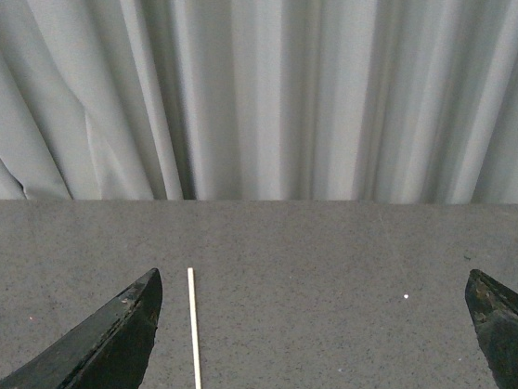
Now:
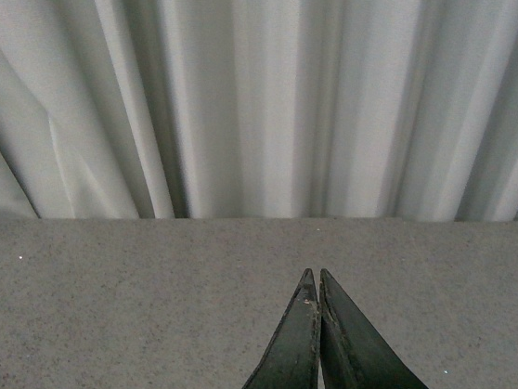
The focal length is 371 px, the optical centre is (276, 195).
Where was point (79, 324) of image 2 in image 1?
[107, 271]
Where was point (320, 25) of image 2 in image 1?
[300, 41]
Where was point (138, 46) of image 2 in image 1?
[157, 58]
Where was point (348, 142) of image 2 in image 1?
[327, 136]
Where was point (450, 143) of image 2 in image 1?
[410, 136]
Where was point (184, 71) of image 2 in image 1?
[192, 77]
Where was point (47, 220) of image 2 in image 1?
[79, 200]
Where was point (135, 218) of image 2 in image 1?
[150, 199]
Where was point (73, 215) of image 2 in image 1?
[100, 197]
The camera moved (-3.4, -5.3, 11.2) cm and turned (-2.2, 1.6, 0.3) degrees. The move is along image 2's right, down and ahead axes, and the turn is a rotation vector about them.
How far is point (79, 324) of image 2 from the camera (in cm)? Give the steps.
Same point in image 1: (107, 271)
Lens distortion: small
Without the rotation = (107, 271) rotated by (2.2, -1.6, -0.3) degrees = (96, 258)
Parallax in y = 258 - 324 = -66 px
Pixels from centre = 258 - 195 = 63 px
Depth = (focal length * move down - pixels from centre * move ahead) / parallax = (371 * (-5.3) - 63 * 11.2) / (-66) = (-1966.3 - 705.6) / (-66) = -2671.9 / (-66) = 40.5 cm
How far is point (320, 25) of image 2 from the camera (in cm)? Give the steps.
Same point in image 1: (300, 41)
Lens distortion: small
Without the rotation = (300, 41) rotated by (2.2, -1.6, -0.3) degrees = (289, 24)
Parallax in x = 289 - 320 = -31 px
Pixels from centre = 289 - 276 = 13 px
Depth = (focal length * move right - pixels from centre * move ahead) / parallax = (371 * (-3.4) - 13 * 11.2) / (-31) = (-1261.4 - 145.6) / (-31) = -1407 / (-31) = 45.4 cm
